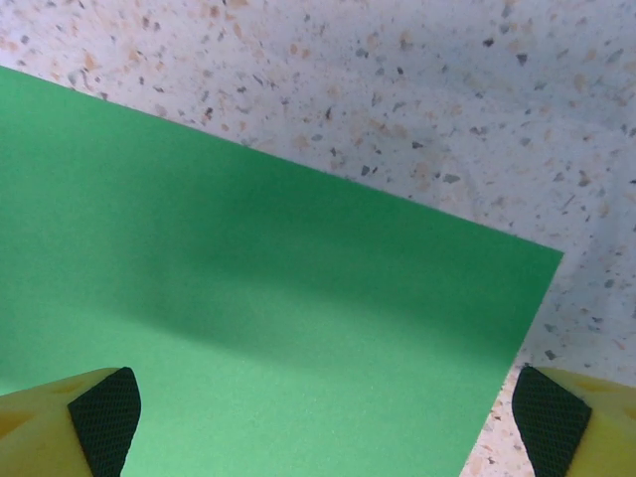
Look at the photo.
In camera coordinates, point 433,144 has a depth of 0.096m.
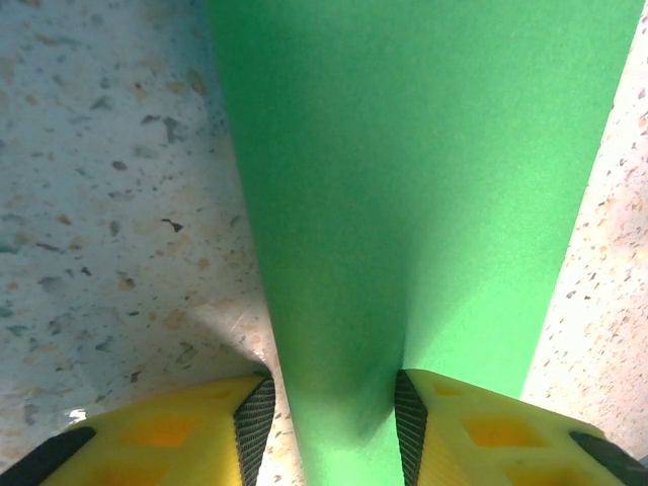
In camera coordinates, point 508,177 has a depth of 0.094m.
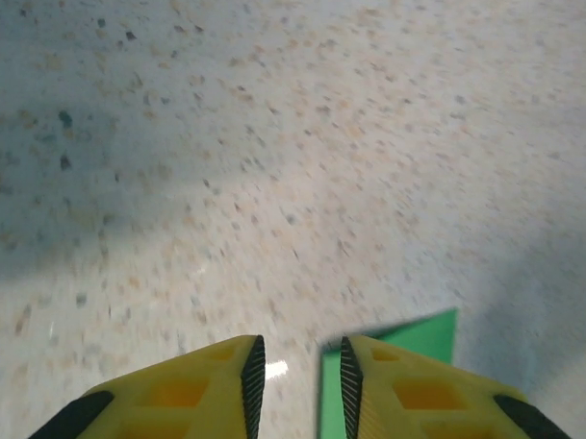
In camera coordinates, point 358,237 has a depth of 0.164m.
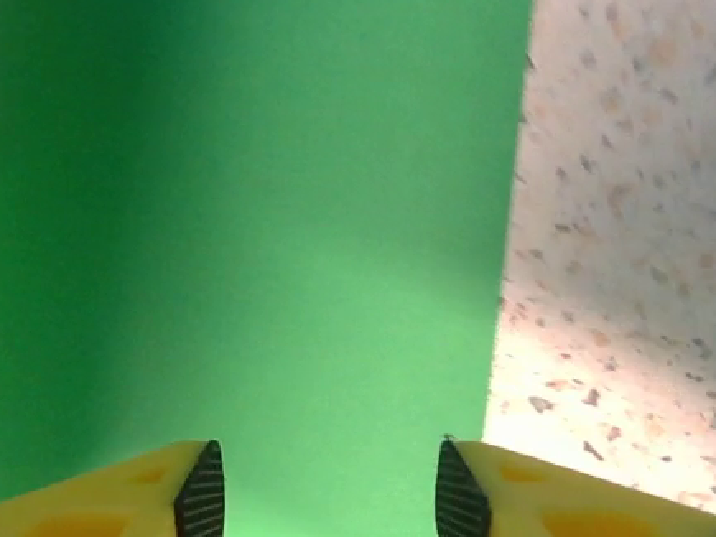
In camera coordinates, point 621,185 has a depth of 0.115m.
